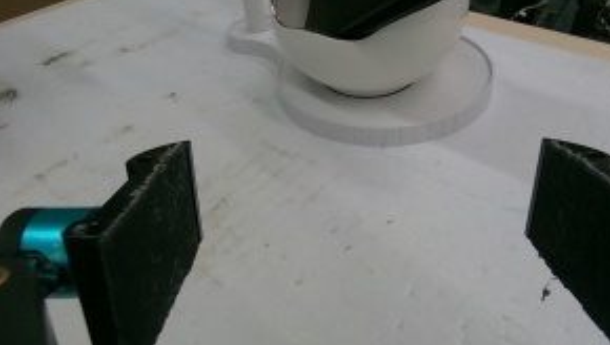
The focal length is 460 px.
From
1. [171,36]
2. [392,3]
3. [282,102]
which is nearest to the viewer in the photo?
[392,3]

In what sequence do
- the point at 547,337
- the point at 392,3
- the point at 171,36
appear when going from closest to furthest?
the point at 547,337
the point at 392,3
the point at 171,36

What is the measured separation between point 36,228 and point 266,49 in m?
0.350

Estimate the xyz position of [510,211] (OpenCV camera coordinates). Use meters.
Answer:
(0.116, 0.022, 0.251)

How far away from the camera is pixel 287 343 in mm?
198

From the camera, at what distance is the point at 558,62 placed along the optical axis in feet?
1.213

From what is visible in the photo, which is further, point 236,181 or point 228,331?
point 236,181

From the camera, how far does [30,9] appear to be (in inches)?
69.21

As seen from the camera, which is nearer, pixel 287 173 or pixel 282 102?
pixel 287 173

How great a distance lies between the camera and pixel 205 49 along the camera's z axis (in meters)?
0.447

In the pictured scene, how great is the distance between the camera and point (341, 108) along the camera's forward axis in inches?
12.55

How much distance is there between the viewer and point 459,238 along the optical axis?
240 millimetres

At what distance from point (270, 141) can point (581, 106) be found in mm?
224

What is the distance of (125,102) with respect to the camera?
1.263 feet

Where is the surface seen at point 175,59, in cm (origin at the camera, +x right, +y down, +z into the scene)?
(-12.0, -10.5, 43.8)

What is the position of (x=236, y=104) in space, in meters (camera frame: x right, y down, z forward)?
(-0.053, -0.053, 0.362)

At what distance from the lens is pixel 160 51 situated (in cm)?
45.5

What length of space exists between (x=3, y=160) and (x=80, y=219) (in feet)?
1.032

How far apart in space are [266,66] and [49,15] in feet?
1.076

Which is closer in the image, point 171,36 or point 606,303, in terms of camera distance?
point 606,303

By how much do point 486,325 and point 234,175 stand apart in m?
0.171

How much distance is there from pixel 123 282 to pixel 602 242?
0.291 feet

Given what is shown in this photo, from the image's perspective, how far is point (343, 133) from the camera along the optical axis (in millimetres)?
308
